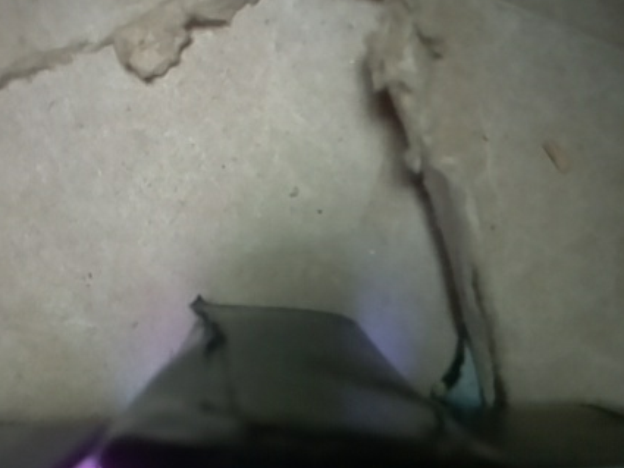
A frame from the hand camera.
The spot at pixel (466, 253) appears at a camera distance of 6.1 cm.
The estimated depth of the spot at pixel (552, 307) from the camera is 6.2 cm.
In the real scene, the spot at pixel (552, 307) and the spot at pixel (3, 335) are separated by 6.8 cm, point to point.
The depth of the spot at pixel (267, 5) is 6.0 cm.
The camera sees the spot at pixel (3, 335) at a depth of 5.4 cm.
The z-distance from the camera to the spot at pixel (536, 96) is 6.3 cm.
